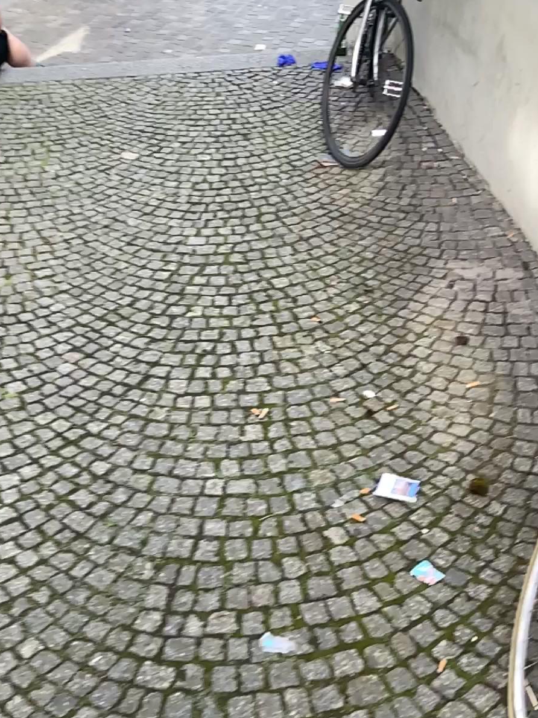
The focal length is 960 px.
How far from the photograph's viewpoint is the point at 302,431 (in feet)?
8.46

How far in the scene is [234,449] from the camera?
2.53 meters

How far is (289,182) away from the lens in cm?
394

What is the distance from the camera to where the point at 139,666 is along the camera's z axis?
1.95 metres

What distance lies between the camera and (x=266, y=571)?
2160mm

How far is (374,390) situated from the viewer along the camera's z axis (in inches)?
107

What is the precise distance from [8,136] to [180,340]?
6.65 feet

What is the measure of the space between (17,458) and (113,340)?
23.5 inches

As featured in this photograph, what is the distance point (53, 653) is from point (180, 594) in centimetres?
30

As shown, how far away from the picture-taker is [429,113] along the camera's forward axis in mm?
4335

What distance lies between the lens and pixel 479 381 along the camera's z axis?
8.94ft

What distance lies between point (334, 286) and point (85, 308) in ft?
2.71

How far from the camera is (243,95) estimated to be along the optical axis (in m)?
4.80

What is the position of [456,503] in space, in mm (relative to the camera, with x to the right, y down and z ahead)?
(449, 346, 2316)

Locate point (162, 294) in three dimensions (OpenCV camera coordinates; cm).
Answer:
(-36, -21, 322)

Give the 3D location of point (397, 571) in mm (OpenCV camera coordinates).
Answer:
(285, 470, 2138)
